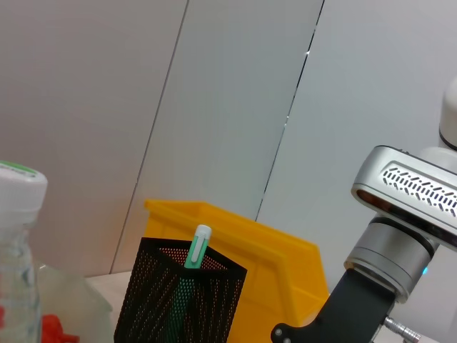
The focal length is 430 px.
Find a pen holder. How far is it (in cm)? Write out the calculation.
Position in the image: (178, 300)
Edges: (129, 281), (235, 311)
Size in pixels = √((235 − 129)² + (311 − 281)²) = 110 px
Actual size ≈ 9.7 cm
Depth = focal length × actual size / size in pixels = 430 × 9.7 / 110 = 37.9 cm
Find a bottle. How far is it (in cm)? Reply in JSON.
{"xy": [18, 250], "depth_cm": 16.4}
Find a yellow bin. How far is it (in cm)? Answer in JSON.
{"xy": [285, 264], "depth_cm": 44.1}
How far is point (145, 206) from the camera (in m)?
0.518
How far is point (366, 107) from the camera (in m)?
0.857
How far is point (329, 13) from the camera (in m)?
0.904
